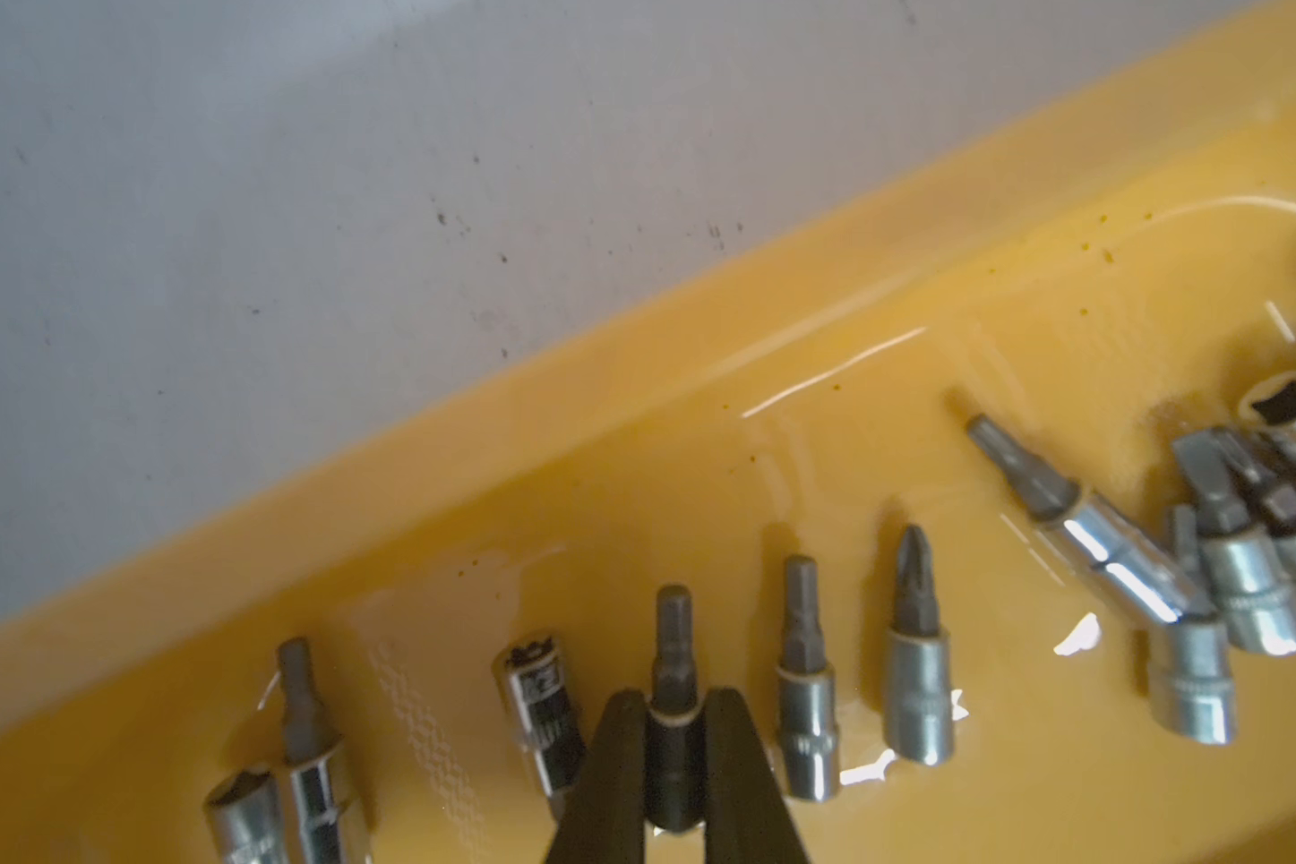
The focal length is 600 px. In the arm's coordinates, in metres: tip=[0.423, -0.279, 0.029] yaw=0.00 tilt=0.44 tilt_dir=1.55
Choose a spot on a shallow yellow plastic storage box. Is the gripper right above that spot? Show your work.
Shallow yellow plastic storage box: at (1087, 276)
Going straight down, the gripper lands at: (623, 688)
Error right in the image ≈ 0.079 m
Error up in the image ≈ 0.061 m
Image right, in the arm's axes = (cos(yaw), sin(yaw)) = (cos(0.00), sin(0.00)) = (1.000, 0.000)
Image up, in the arm's axes = (-sin(yaw), cos(yaw)) = (0.000, 1.000)
Move = error right · image right + error up · image up = 0.079 · (1.000, 0.000) + 0.061 · (0.000, 1.000) = (0.079, 0.061) m
New position = tip + move = (0.423, -0.279) + (0.079, 0.061) = (0.502, -0.218) m
Distance to move = √(0.079² + 0.061²) = 0.100 m
Lined up (within 0.02 m)? 0.100 ≥ 0.02, so no
